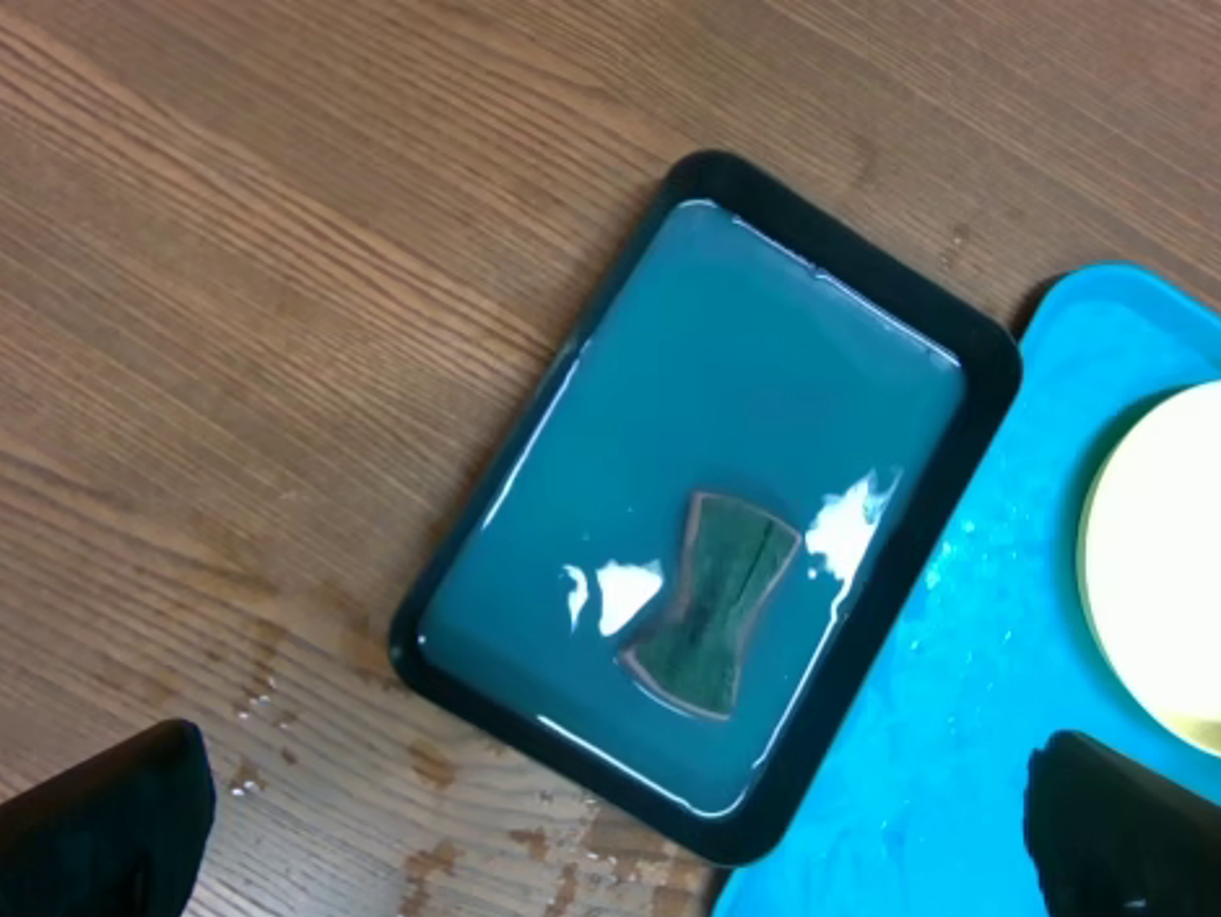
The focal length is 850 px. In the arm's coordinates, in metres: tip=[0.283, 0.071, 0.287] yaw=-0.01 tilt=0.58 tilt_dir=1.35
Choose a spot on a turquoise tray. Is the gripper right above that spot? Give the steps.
Turquoise tray: pixel (897, 858)
Going straight down, the gripper lands at: (530, 610)
Offset right in the picture ≈ 0.174 m
Offset up in the picture ≈ -0.114 m
Picture right, in the arm's axes = (cos(yaw), sin(yaw)) = (cos(-0.01), sin(-0.01)) = (1.000, -0.010)
Picture up, in the arm's axes = (-sin(yaw), cos(yaw)) = (0.010, 1.000)
Move = offset right * picture right + offset up * picture up = 0.174 * (1.000, -0.010) + (-0.114) * (0.010, 1.000) = (0.173, -0.116) m
Target = tip + move = (0.283, 0.071) + (0.173, -0.116) = (0.456, -0.045) m
Distance to move = sqrt(0.173^2 + (-0.116)^2) = 0.208 m
Lined up (within 0.02 m)? 0.208 >= 0.02, so no
